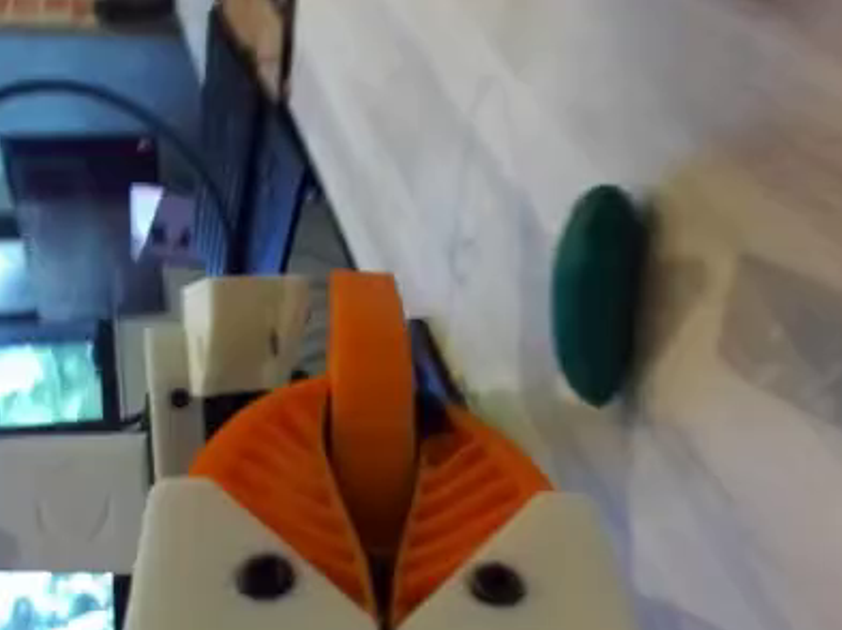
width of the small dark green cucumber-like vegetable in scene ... 3.7 cm.
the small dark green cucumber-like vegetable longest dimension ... 8.9 cm.
